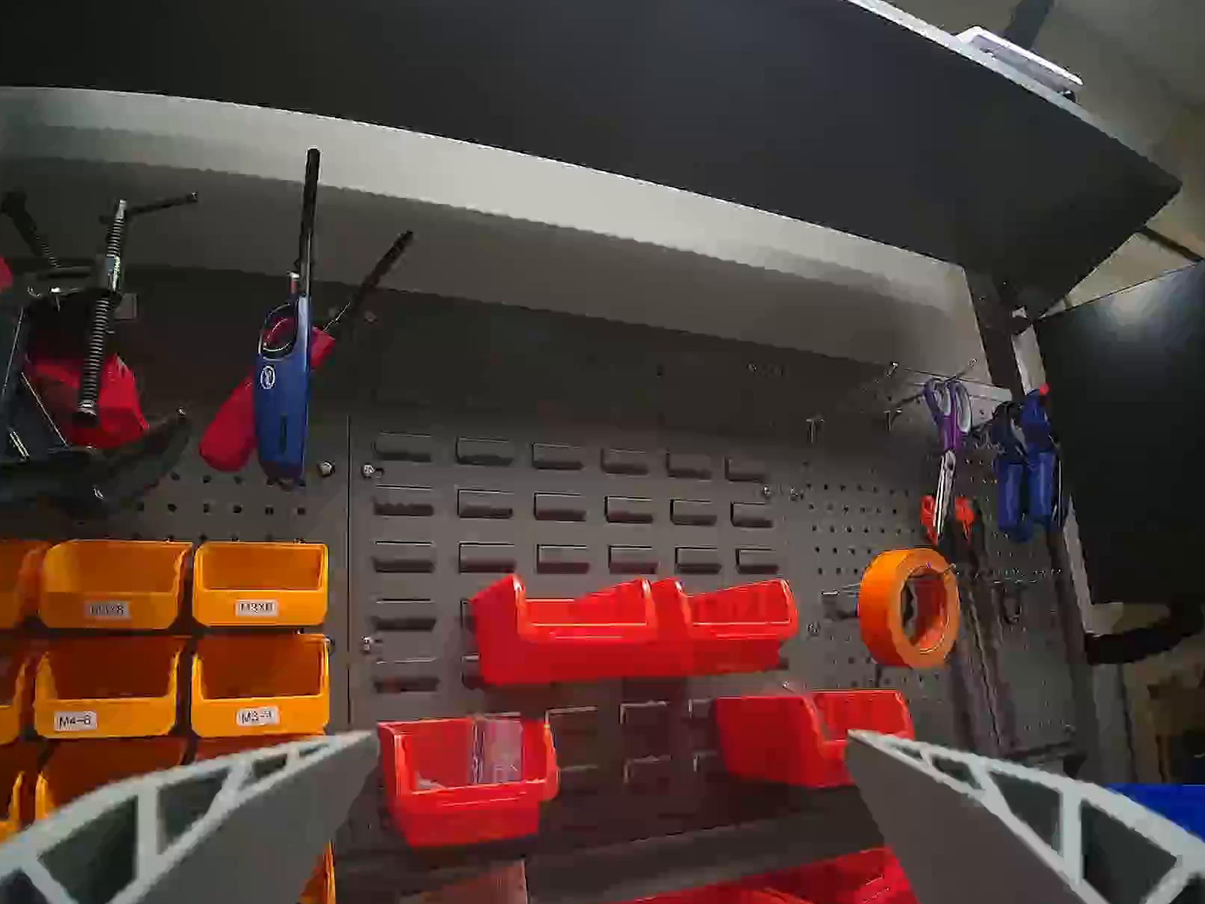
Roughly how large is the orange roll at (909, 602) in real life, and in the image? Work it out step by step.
True size ≈ 11.3 cm
Opposite edges: (909, 549), (909, 667)
Apparent size = 667 − 549 = 118 px
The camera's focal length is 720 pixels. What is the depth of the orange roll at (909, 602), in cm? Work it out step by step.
Depth = focal length × true size ÷ apparent size = 720 × 11.3 ÷ 118 = 68.9 cm
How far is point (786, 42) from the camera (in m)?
0.616
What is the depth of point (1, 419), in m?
0.411
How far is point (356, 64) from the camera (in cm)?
61.4
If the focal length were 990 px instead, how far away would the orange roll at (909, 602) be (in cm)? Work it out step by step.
Depth = focal length × true size ÷ apparent size = 990 × 11.3 ÷ 118 = 94.8 cm
